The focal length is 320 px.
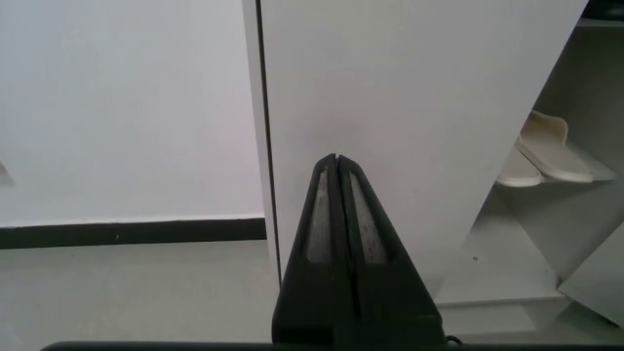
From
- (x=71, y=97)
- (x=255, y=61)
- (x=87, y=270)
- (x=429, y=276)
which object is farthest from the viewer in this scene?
(x=87, y=270)

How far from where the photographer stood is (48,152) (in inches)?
26.26

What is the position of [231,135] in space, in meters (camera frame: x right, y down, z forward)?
(-0.162, -0.093, 0.657)

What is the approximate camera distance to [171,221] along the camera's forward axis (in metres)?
0.788

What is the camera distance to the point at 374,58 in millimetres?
272

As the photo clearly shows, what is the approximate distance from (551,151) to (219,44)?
56.8 centimetres

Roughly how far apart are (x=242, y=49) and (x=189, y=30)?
0.295ft

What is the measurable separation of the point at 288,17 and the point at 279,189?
0.173 metres

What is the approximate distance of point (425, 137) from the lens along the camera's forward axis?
328 millimetres

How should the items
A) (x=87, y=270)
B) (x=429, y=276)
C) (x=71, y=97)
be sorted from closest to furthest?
1. (x=429, y=276)
2. (x=71, y=97)
3. (x=87, y=270)

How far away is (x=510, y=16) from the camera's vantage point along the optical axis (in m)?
0.258

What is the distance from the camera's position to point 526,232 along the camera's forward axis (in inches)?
27.29

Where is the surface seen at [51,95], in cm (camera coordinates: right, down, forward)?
(-48.2, -15.9, 59.2)

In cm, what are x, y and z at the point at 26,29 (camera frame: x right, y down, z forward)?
(-46.6, -24.9, 52.6)

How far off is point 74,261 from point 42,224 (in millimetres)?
120

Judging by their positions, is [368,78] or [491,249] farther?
[491,249]

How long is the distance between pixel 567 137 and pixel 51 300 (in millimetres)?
1137

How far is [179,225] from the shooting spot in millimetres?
794

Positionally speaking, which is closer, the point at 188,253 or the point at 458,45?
the point at 458,45

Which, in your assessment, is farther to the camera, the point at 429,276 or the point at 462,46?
the point at 429,276

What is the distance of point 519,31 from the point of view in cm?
26.6

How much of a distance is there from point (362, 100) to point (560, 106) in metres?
0.551

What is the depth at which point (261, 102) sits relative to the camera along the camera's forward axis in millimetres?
281
